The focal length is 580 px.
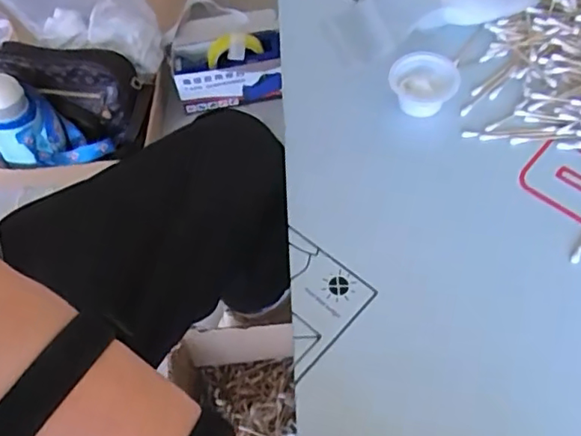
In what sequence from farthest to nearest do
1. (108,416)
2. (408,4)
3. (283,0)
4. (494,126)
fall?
(283,0) > (408,4) > (494,126) > (108,416)

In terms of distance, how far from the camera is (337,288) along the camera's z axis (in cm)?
40.2

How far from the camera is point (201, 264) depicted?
0.617 m

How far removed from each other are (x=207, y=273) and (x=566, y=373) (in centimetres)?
36.8

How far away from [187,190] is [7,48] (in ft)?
2.013

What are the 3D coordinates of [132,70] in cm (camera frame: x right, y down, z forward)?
(-27.4, -25.6, 100.5)

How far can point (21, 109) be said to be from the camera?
0.930m

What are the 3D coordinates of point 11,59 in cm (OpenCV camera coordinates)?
(-46.8, -26.6, 97.2)

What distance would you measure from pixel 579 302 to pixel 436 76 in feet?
0.658

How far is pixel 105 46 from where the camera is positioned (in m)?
0.996

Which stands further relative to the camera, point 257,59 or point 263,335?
point 257,59

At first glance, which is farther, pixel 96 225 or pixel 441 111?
pixel 96 225

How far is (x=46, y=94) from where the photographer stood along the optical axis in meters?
0.988

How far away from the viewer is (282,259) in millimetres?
610

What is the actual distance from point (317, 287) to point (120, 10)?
77.9 centimetres

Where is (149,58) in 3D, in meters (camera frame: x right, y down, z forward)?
(-0.252, -0.286, 1.034)

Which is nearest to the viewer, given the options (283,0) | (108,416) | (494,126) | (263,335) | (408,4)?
(108,416)

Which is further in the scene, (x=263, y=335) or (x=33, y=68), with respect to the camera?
(x=33, y=68)

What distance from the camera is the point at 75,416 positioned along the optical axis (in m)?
0.252

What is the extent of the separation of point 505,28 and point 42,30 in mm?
779

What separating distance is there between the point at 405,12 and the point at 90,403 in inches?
16.15

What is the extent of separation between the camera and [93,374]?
0.261 meters

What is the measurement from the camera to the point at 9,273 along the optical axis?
10.40 inches
